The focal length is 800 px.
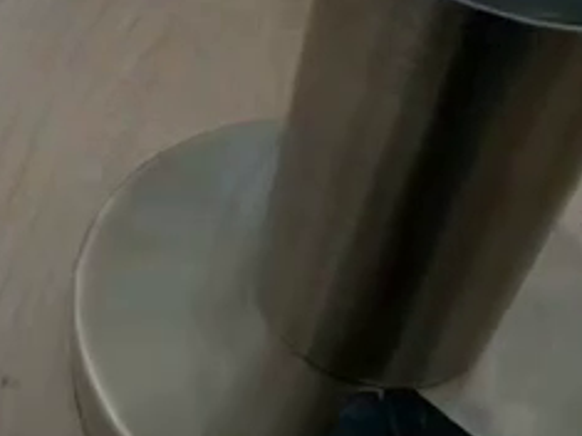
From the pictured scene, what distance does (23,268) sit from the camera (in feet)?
0.52

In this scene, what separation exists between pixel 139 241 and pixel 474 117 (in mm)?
69

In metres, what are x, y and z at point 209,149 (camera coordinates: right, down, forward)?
(-0.016, -0.013, 0.159)

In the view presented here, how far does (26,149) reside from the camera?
7.45 inches

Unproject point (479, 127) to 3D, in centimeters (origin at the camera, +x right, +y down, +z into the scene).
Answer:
(2.1, -1.0, 9.2)

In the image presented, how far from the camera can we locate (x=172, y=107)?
0.21 m

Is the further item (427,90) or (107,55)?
(107,55)

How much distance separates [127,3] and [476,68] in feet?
0.58

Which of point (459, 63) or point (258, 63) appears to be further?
point (258, 63)

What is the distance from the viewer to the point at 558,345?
140 millimetres

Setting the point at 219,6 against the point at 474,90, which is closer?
the point at 474,90

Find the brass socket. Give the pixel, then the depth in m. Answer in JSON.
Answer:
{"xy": [461, 182], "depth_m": 0.096}

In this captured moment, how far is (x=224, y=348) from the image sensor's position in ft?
0.41

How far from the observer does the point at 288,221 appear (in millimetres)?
115

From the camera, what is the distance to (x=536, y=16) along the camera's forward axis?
8.5cm

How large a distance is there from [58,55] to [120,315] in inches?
4.47

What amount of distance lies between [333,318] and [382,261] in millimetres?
14

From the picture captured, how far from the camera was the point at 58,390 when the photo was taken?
13.3 centimetres
